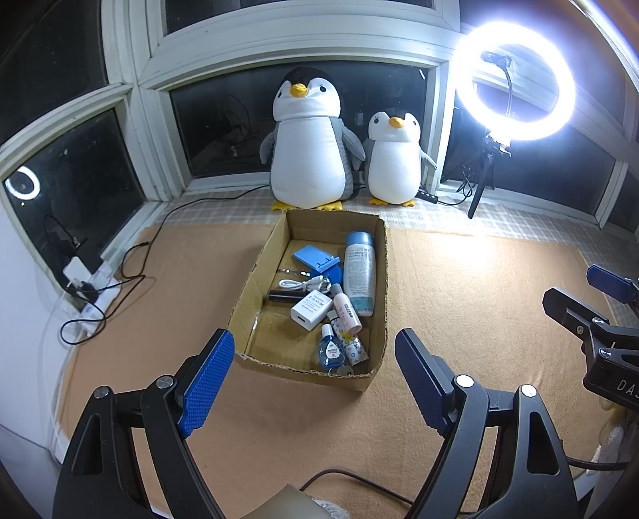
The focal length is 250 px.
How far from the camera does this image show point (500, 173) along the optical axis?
51.8 cm

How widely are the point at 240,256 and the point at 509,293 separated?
49.1 centimetres

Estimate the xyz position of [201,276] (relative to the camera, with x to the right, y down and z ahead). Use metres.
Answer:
(-0.199, 0.019, 0.398)

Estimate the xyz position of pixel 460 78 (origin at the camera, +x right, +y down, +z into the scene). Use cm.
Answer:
(26.6, -34.5, 29.1)

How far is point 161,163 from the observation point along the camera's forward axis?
1.761 feet

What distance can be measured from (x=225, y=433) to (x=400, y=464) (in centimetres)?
20.3

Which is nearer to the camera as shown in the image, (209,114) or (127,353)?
(127,353)

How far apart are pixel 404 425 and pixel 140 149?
30.96 inches

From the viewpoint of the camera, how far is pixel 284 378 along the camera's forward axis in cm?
27.2

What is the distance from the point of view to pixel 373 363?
25.5 cm

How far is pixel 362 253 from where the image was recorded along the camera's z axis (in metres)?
0.361

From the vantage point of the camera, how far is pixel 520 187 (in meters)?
0.530

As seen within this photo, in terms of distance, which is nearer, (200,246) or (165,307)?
(165,307)

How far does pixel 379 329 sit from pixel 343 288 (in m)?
0.093

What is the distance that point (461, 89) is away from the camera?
310 mm

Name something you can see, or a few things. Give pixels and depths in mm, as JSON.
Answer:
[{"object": "tripod", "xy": [489, 163], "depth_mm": 415}, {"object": "blue cap", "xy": [360, 238], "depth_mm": 380}, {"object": "open cardboard box", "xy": [256, 280], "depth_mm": 327}, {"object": "white charger block", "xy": [312, 310], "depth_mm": 309}, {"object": "black stick", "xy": [286, 296], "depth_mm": 344}, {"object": "blue stand", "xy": [316, 258], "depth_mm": 382}]

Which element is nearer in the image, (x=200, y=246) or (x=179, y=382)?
(x=179, y=382)

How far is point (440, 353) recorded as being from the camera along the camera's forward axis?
0.925 ft
